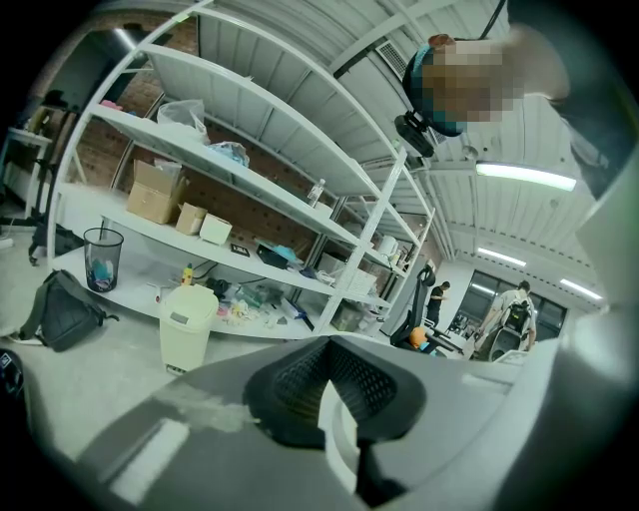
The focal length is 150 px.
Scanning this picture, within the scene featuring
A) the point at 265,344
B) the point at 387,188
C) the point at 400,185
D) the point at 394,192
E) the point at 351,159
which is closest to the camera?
the point at 351,159

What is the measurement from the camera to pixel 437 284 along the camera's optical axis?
4224 millimetres

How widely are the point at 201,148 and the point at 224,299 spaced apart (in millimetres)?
896

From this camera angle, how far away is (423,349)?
0.883m

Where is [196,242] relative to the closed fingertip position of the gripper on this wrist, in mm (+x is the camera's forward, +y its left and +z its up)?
(492, 630, 135)

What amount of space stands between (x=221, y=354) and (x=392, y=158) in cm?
193.4

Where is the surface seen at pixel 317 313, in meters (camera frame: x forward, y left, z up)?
(1.536, 0.077, -0.583)

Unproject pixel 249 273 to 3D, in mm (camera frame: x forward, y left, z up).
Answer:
(1230, 655, -133)

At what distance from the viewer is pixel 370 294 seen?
5.043ft

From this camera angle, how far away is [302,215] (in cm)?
97.0

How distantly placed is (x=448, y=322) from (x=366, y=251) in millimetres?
4701

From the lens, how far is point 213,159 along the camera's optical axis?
498mm

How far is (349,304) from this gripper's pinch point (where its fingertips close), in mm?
1474

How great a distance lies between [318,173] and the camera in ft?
3.928

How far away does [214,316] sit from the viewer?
1.836 ft

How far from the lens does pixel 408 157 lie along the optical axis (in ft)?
5.781

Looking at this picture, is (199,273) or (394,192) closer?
(199,273)

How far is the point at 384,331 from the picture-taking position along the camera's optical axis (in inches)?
88.90

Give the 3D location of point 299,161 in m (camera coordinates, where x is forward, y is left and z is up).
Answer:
(1.127, 0.212, 0.821)

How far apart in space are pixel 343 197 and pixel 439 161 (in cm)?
173.7

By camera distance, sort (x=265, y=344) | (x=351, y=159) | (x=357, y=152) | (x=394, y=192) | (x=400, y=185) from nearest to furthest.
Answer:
1. (x=351, y=159)
2. (x=265, y=344)
3. (x=357, y=152)
4. (x=400, y=185)
5. (x=394, y=192)

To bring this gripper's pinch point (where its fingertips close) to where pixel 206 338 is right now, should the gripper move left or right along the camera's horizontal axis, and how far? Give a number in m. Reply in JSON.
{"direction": "left", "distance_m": 0.542}

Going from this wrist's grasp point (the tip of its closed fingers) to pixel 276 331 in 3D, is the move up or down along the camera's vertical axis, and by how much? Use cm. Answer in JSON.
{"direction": "down", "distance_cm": 44.5}

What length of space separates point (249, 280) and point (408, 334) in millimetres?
1417

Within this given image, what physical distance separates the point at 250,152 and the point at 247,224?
623 mm

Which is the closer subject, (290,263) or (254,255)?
(254,255)

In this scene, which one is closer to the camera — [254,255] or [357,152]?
[254,255]
